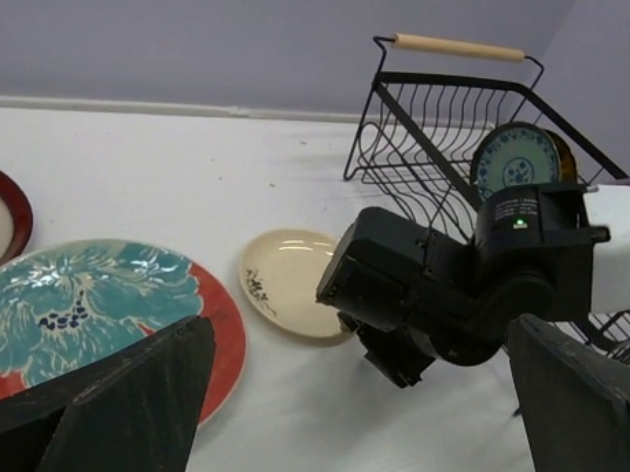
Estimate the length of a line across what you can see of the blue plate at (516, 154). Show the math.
True size ≈ 13.4 cm
Opposite edges: (470, 168), (554, 146)
Size in pixels = √((554 - 470)² + (168 - 146)²) = 87 px
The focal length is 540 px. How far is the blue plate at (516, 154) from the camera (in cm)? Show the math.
Depth = focal length · true size / size in pixels = 540 · 13.4 / 87 = 83.2 cm
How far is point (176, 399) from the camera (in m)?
0.12
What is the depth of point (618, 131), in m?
0.88
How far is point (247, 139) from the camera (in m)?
0.72
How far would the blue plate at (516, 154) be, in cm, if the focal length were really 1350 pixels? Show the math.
Depth = focal length · true size / size in pixels = 1350 · 13.4 / 87 = 207.9 cm
